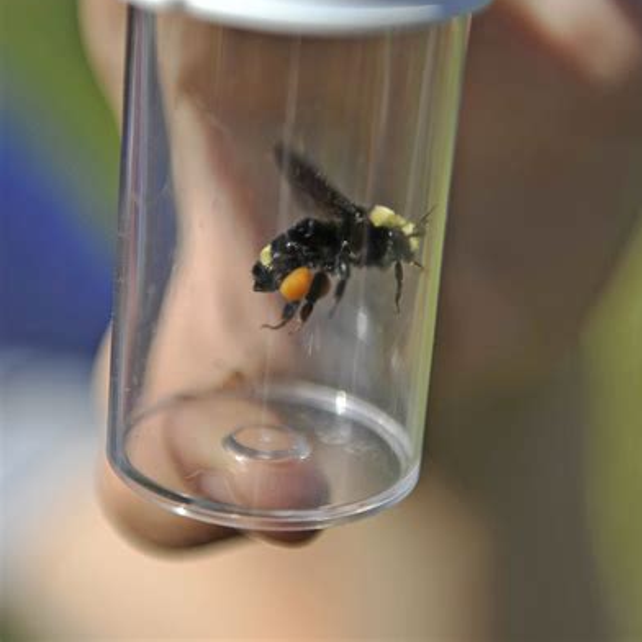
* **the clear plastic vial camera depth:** 0.192 metres.
